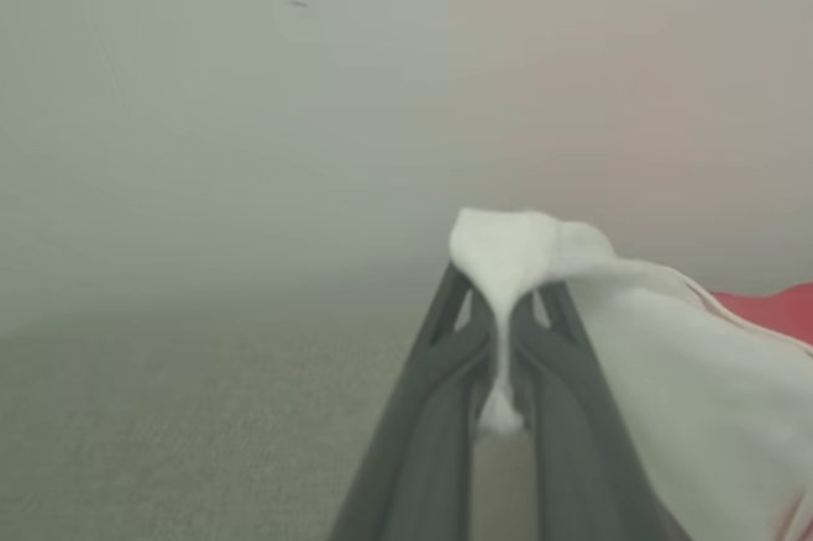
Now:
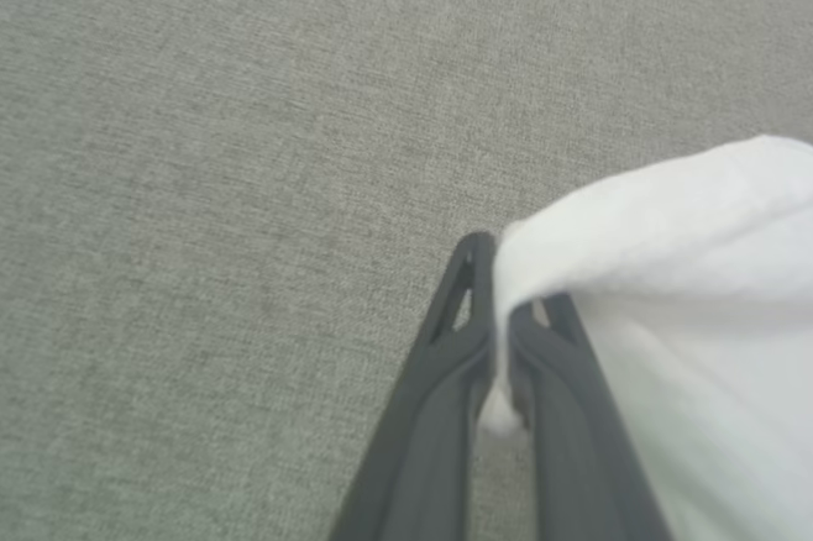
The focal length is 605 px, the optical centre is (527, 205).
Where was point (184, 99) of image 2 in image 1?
out of view
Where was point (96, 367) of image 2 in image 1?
out of view
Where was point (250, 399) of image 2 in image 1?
out of view
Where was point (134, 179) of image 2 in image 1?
out of view
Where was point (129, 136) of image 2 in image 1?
out of view
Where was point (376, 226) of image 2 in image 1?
out of view
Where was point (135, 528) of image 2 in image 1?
out of view
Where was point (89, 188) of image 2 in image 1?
out of view
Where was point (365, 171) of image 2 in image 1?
out of view
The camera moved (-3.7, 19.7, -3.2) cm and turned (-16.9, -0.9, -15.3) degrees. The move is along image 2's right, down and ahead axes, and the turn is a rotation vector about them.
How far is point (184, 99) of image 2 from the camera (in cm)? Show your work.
Same point in image 1: out of view, so can't triangulate
Depth: about 18.6 cm
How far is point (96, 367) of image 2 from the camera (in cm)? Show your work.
Same point in image 1: out of view, so can't triangulate
Depth: about 13.8 cm
